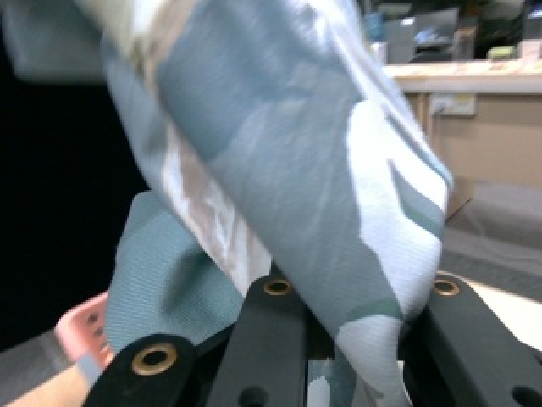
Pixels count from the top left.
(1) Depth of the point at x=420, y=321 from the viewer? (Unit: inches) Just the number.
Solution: 2.8
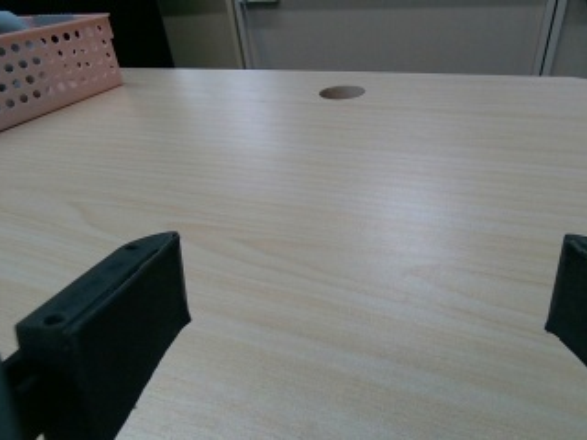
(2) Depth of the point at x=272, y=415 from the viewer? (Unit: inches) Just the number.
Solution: 5.5
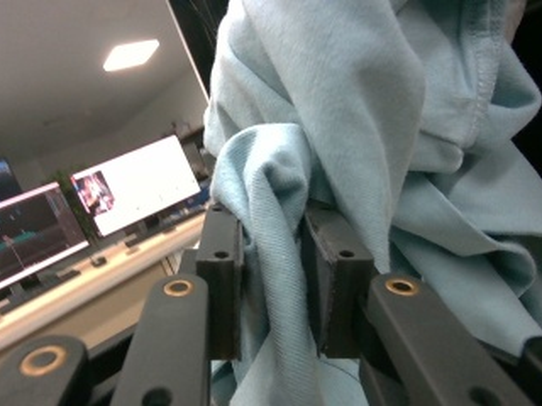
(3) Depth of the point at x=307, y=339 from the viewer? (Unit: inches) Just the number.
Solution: 3.5
